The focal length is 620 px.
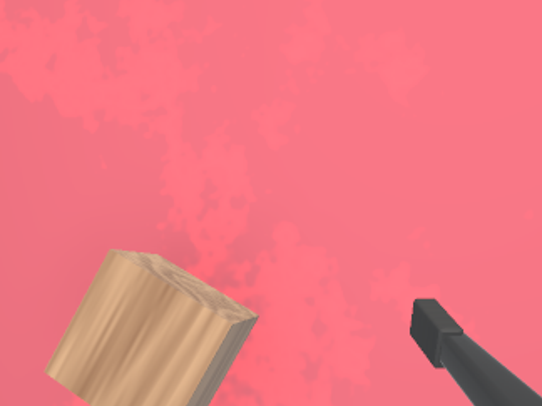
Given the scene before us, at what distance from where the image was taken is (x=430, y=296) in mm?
189

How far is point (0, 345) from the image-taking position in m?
0.209

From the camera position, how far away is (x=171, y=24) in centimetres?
21.3

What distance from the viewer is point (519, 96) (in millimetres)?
192

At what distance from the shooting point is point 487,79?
7.65 inches

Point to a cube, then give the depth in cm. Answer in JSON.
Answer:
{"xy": [149, 346], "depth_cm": 16.0}

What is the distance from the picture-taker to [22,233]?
213mm

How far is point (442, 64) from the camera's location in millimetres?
197

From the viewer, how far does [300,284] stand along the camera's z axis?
0.195 m
